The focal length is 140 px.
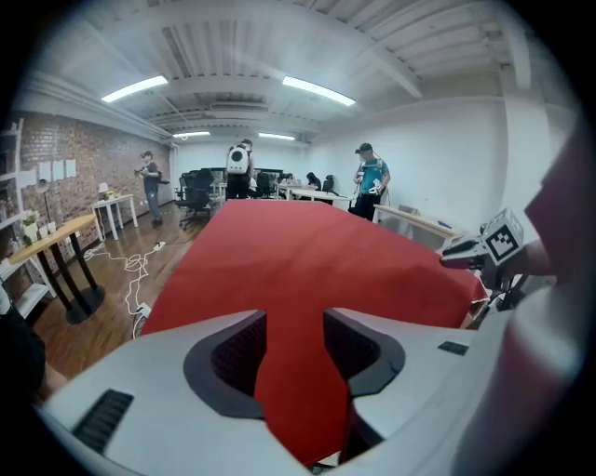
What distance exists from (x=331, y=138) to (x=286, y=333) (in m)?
4.581

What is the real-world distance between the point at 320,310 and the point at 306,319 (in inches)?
1.05

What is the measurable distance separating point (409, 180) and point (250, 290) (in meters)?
2.728

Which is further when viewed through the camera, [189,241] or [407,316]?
[189,241]

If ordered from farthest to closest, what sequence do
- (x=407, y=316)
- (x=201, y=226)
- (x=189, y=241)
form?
1. (x=201, y=226)
2. (x=189, y=241)
3. (x=407, y=316)

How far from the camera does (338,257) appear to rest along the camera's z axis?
1.070ft

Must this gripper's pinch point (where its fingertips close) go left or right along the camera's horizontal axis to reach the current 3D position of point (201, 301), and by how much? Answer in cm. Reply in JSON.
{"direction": "left", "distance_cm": 14.6}

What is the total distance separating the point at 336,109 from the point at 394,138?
1.927 m

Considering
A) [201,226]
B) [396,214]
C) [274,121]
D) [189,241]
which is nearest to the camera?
[396,214]

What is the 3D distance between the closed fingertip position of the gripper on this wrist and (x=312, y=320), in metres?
0.086

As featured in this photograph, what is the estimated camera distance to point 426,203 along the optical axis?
1.223 m

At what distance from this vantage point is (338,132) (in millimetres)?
3217

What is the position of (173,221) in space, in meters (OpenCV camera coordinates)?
(-2.725, -0.325, 2.516)

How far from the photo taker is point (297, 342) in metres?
0.141

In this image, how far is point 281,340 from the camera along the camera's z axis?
0.141 metres

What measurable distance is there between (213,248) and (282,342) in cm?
26.6

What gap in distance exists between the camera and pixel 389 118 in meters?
1.847

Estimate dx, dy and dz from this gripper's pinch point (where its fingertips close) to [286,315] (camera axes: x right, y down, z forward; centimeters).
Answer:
(-2.2, 5.3, 6.4)

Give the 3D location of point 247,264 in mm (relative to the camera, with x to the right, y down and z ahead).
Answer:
(-99, 56, 268)

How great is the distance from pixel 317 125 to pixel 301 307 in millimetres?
5297

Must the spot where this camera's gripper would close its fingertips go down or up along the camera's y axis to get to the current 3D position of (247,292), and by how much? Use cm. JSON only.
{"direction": "down", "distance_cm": 3.4}

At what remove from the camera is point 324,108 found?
9.789ft

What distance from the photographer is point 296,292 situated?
216 mm

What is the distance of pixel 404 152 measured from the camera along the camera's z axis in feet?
5.944

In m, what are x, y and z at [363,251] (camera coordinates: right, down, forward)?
(0.184, 0.042, 0.367)

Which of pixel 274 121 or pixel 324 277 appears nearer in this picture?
pixel 324 277

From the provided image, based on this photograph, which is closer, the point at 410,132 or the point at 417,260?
the point at 417,260
